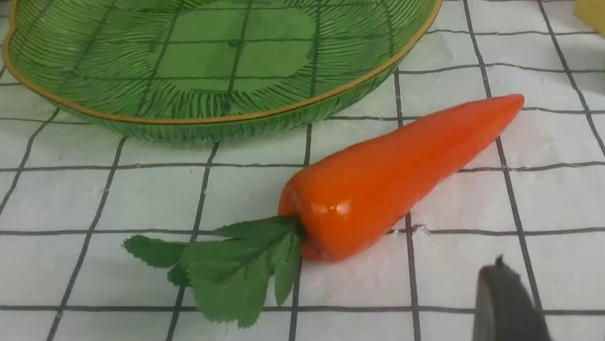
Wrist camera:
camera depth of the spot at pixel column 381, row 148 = 275 mm
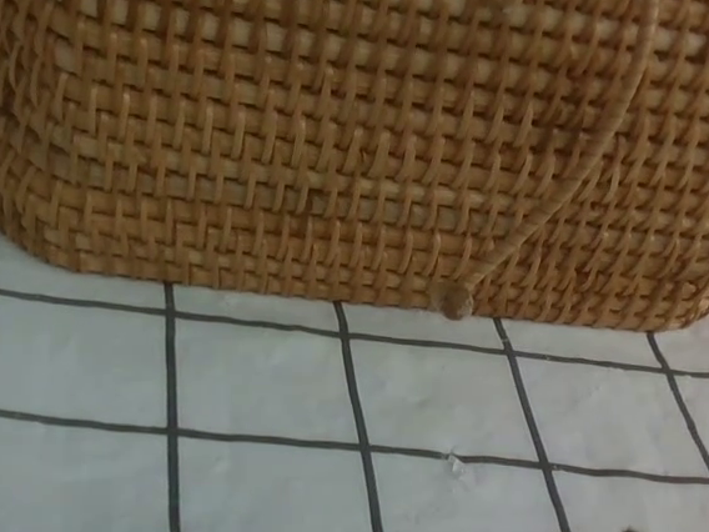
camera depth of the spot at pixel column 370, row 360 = 309 mm
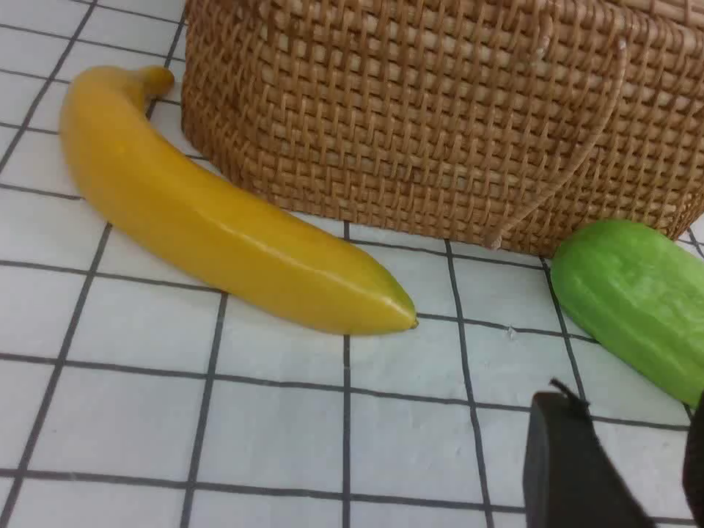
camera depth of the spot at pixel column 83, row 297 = 246 mm
